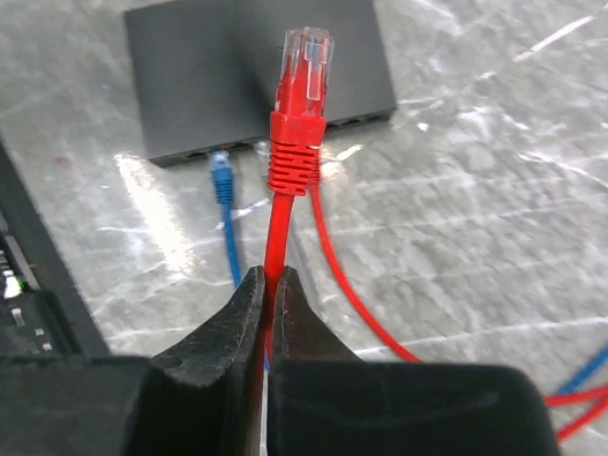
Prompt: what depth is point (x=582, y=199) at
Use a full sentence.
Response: The depth of point (x=582, y=199) is 30.2 centimeters.

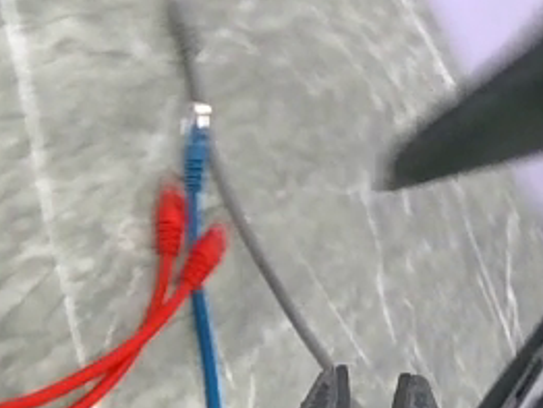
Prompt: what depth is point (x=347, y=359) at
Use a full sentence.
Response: The depth of point (x=347, y=359) is 47.0 centimeters.

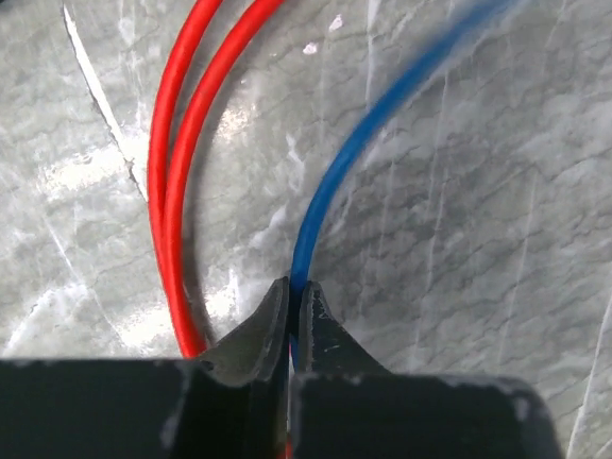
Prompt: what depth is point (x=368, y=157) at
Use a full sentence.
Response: The depth of point (x=368, y=157) is 14.2 centimeters.

